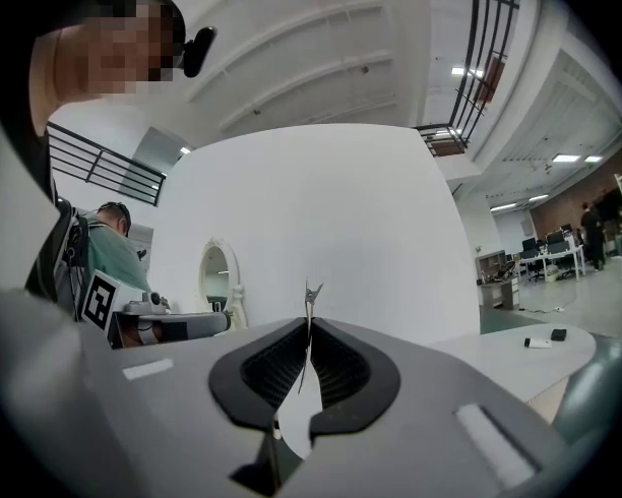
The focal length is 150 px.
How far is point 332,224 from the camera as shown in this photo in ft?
2.877

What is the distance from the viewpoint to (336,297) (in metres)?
0.801

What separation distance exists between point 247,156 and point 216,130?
4835 mm

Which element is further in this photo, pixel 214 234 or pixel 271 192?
pixel 214 234

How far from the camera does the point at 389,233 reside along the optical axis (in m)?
0.750

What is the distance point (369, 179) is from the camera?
83.6cm

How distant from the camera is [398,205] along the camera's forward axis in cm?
75.2

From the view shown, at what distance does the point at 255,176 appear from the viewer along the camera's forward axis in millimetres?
1200

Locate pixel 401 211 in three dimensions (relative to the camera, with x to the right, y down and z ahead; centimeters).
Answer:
(48.8, -20.0, 74.1)

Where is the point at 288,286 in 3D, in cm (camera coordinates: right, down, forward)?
(-14.0, 22.8, 92.1)

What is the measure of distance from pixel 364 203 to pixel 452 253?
21.41 inches

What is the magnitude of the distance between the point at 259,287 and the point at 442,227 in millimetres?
1152

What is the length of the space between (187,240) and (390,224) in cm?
198.0

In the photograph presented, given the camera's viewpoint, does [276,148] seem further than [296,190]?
Yes

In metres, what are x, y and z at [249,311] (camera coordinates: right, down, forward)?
(-0.436, 0.443, 1.003)

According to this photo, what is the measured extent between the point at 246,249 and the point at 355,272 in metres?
0.789

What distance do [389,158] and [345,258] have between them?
686 millimetres

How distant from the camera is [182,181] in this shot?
190.8 cm

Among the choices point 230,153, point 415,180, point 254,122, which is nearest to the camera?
point 415,180

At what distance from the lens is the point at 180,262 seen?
1490 mm

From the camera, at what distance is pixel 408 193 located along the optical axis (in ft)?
2.430

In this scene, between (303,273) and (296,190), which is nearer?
(303,273)

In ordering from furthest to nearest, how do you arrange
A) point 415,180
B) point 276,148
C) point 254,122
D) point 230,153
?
point 254,122 > point 230,153 > point 276,148 > point 415,180
